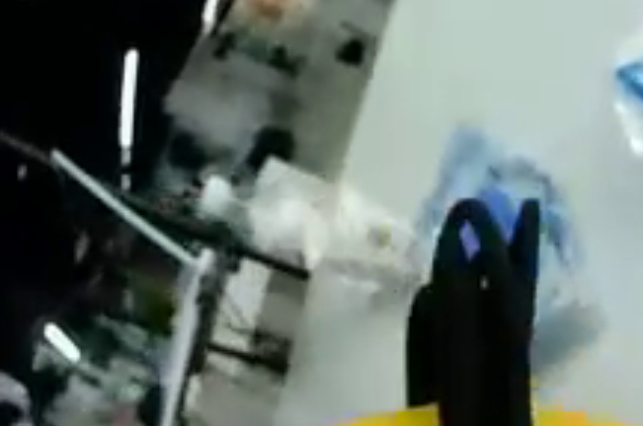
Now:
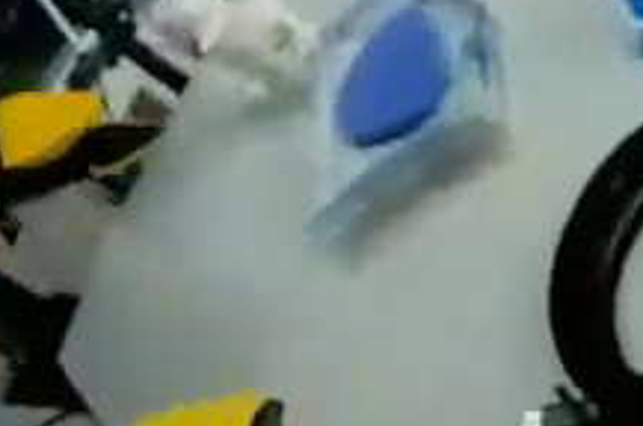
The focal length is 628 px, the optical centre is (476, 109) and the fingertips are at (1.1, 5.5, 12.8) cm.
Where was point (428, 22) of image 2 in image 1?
[505, 201]
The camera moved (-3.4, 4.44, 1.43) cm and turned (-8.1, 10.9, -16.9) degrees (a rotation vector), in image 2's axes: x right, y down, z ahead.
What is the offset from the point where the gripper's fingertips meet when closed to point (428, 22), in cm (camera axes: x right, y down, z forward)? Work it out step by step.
In image 1: (505, 201)
Lens distortion: small
Without the rotation = (505, 201) rotated by (8.1, -10.9, 16.9) degrees = (372, 100)
Disparity in y = 100 - 22 = 78 px
Pixels from centre = 100 - 109 = -9 px
Depth = (focal length * move down - pixels from centre * move ahead) / disparity = (628 * 4.44 - (-9) * 1.43) / 78 = (2788.32 - (-12.87)) / 78 = 2801.19 / 78 = 35.9 cm
Right of the camera = (x - centre x) * depth / focal length = (428 - 476) * 35.9 / 628 = -2.7 cm
Down from the camera = (y - centre y) * depth / focal length = (22 - 109) * 35.9 / 628 = -5.0 cm
Offset = (right, down, depth) - fingertips = (-2.7, -5.0, 35.9) - (1.1, 5.5, 12.8) = (-3.8, -10.5, 23.1) cm
Would the fingertips close on that exact spot? no
